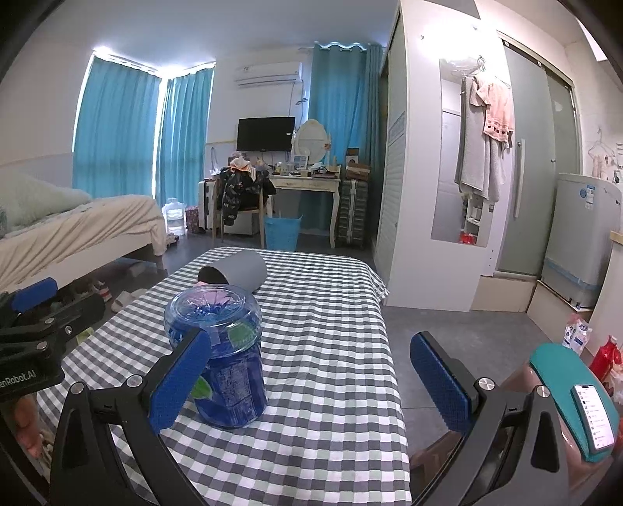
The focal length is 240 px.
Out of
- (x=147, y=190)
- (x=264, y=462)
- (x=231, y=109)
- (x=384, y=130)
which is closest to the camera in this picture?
(x=264, y=462)

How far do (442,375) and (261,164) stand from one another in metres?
2.997

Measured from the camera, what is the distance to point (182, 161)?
9.864ft

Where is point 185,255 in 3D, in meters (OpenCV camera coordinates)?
(-1.163, -0.053, 2.006)

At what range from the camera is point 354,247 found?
253.6cm

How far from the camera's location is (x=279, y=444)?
0.151m

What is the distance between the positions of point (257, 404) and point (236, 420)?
23 mm

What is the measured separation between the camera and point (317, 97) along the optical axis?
239.4cm

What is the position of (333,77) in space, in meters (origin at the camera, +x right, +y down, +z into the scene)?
(0.270, -2.220, 2.267)

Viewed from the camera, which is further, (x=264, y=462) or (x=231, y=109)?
(x=231, y=109)

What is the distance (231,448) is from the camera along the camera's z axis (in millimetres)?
140

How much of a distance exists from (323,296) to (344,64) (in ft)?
10.025

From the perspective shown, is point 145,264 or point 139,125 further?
point 139,125

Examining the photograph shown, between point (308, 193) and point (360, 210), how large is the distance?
69.7 cm

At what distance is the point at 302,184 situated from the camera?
2364mm

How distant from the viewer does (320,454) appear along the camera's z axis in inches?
5.67

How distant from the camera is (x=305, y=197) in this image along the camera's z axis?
8.993 feet

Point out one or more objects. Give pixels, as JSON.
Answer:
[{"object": "teal holder", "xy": [559, 369]}]
